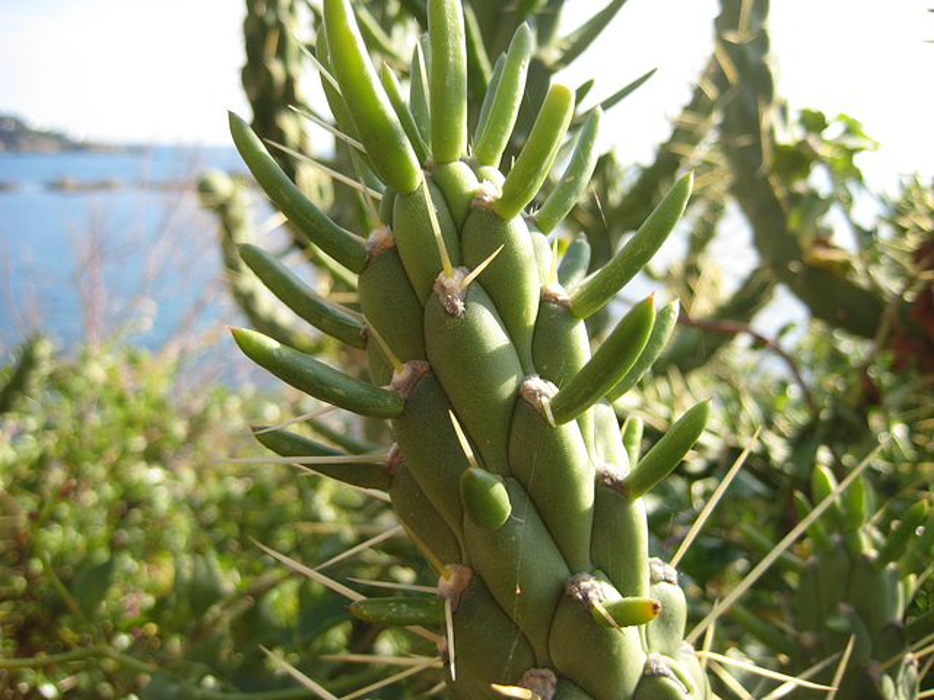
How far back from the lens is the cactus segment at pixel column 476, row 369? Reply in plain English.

Around 21.2 centimeters.

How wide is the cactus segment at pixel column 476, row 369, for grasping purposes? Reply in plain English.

Maybe 1.8 centimeters.

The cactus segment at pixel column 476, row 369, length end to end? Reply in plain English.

4.2 centimeters or so.

